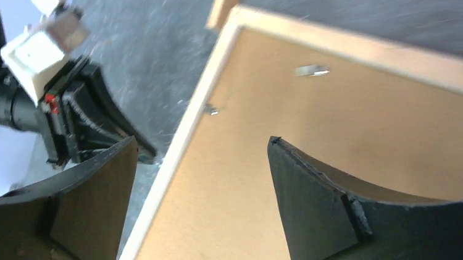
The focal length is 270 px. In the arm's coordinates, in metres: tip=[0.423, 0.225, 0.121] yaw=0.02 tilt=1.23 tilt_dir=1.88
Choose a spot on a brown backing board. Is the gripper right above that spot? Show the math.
Brown backing board: at (372, 116)
Going straight down, the gripper lands at: (281, 155)
Error right in the image ~ 0.072 m
Error up in the image ~ 0.024 m
Image right, in the arm's axes = (cos(yaw), sin(yaw)) = (cos(0.02), sin(0.02)) = (1.000, 0.020)
Image up, in the arm's axes = (-sin(yaw), cos(yaw)) = (-0.020, 1.000)
Move = error right * image right + error up * image up = 0.072 * (1.000, 0.020) + 0.024 * (-0.020, 1.000) = (0.072, 0.025) m
Target = tip + move = (0.423, 0.225) + (0.072, 0.025) = (0.495, 0.250) m
Length of the move = sqrt(0.072**2 + 0.025**2) = 0.076 m
Lined up (within 0.02 m)? 0.076 >= 0.02, so no
